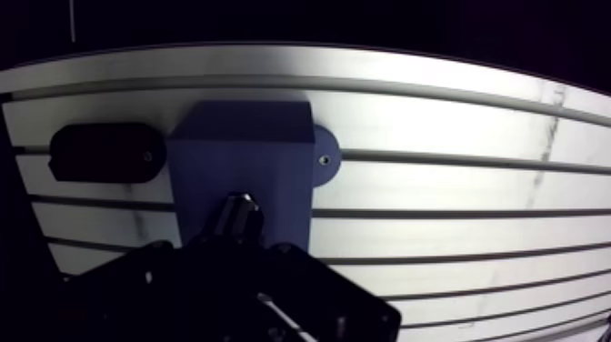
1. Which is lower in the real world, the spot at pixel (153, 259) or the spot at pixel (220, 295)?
spot at pixel (153, 259)
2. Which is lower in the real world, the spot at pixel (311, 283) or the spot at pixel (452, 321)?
spot at pixel (452, 321)
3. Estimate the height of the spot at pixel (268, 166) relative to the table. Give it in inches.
2.8
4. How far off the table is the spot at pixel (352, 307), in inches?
6.0
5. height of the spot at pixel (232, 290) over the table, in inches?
5.8
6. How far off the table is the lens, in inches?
8.7
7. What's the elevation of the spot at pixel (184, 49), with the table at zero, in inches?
0.0
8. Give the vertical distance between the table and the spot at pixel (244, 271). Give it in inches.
5.4
